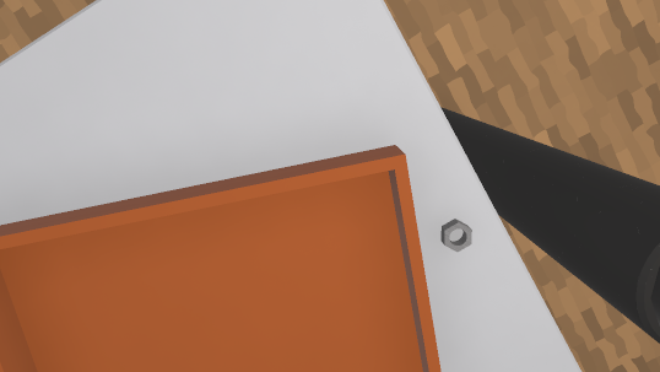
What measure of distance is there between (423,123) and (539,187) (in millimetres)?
209

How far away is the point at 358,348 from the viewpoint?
34.9 cm

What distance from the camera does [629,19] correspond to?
103.7cm

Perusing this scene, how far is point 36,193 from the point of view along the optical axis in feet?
1.051

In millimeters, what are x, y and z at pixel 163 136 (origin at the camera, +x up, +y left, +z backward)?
(28, 94, -317)

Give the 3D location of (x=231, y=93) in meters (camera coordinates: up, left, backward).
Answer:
(0.051, 0.055, -0.314)

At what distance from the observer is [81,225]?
29.3 cm

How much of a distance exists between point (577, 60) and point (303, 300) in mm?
902

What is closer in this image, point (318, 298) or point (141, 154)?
point (141, 154)

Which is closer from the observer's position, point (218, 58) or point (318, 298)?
point (218, 58)

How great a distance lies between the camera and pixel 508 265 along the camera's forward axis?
345 millimetres

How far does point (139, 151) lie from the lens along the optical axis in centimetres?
31.8

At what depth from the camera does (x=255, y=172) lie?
324 millimetres

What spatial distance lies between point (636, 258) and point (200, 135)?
26.8cm

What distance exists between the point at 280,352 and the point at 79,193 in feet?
0.505

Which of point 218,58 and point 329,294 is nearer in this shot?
point 218,58

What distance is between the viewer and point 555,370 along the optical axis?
0.363m
